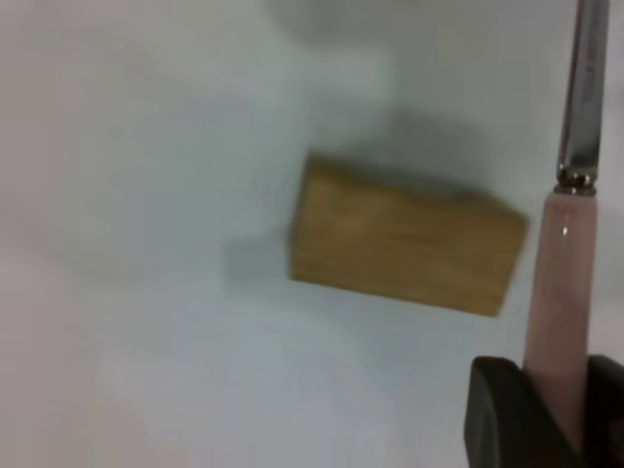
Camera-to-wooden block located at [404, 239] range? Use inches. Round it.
The camera is 7 inches from the wooden block located at [404, 239].

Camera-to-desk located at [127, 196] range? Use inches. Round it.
The camera is 8 inches from the desk located at [127, 196].

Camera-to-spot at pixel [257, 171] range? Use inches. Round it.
The camera is 8 inches from the spot at pixel [257, 171].

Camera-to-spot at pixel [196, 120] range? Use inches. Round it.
The camera is 8 inches from the spot at pixel [196, 120].

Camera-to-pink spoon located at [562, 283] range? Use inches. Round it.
The camera is 5 inches from the pink spoon located at [562, 283].

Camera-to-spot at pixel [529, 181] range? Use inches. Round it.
The camera is 8 inches from the spot at pixel [529, 181].

